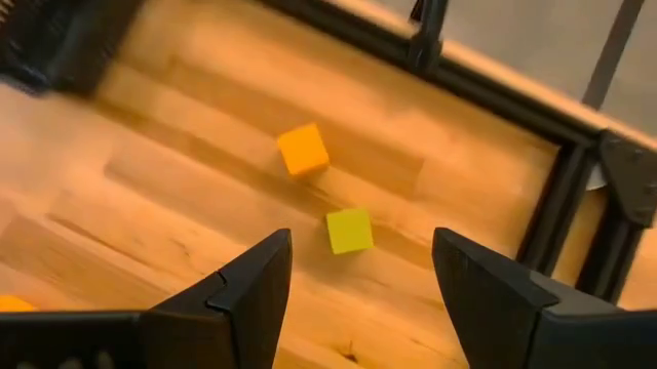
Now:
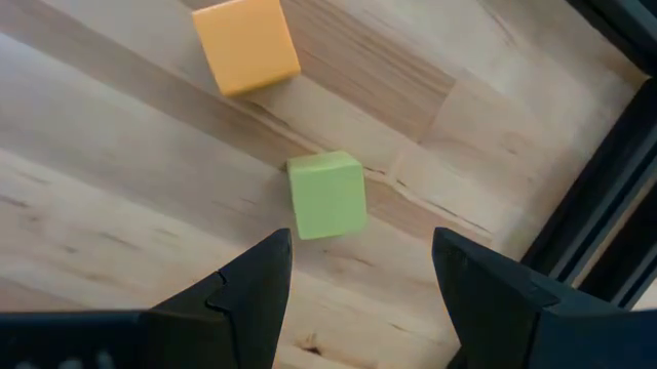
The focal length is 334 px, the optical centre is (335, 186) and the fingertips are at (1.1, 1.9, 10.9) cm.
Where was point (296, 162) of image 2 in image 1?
[330, 213]
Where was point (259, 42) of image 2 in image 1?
[309, 148]
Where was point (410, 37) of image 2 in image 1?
[391, 141]
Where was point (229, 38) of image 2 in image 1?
[295, 147]
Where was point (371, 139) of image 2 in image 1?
[376, 200]
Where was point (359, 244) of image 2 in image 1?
[378, 270]
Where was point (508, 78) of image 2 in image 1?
[459, 158]
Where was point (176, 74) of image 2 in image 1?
[266, 170]
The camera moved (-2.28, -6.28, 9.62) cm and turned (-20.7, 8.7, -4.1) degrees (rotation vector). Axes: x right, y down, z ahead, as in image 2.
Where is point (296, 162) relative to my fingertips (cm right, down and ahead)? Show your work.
Same point in image 1: (330, 213)
Lens distortion: small
Without the rotation = (330, 213) rotated by (20.7, -8.7, 4.1) degrees = (280, 87)
Shift in y = 87 - 162 = -75 px
Pixels from centre = 87 - 186 = -99 px
Depth = (focal length * move down - pixels from centre * move ahead) / shift = (334 * (-6.28) - (-99) * 9.62) / (-75) = (-2097.52 - (-952.38)) / (-75) = -1145.14 / (-75) = 15.3 cm
Right of the camera = (x - centre x) * depth / focal length = (296 - 335) * 15.3 / 334 = -1.8 cm
Down from the camera = (y - centre y) * depth / focal length = (162 - 186) * 15.3 / 334 = -1.1 cm
Offset = (right, down, depth) - fingertips = (-1.8, -1.1, 15.3) - (1.1, 1.9, 10.9) = (-2.9, -3.0, 4.4) cm
Would the fingertips close on that exact spot? no
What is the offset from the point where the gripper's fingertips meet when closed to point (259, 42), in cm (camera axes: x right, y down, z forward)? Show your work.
Same point in image 1: (309, 148)
Lens distortion: small
Without the rotation = (309, 148) rotated by (20.7, -8.7, 4.1) degrees = (258, 7)
Shift in y = 7 - 42 = -35 px
Pixels from centre = 7 - 186 = -179 px
Depth = (focal length * move down - pixels from centre * move ahead) / shift = (334 * (-6.28) - (-179) * 9.62) / (-35) = (-2097.52 - (-1721.98)) / (-35) = -375.54 / (-35) = 10.7 cm
Right of the camera = (x - centre x) * depth / focal length = (259 - 335) * 10.7 / 334 = -2.4 cm
Down from the camera = (y - centre y) * depth / focal length = (42 - 186) * 10.7 / 334 = -4.6 cm
Offset = (right, down, depth) - fingertips = (-2.4, -4.6, 10.7) - (1.1, 1.9, 10.9) = (-3.5, -6.5, -0.2) cm
Would the fingertips close on that exact spot? no
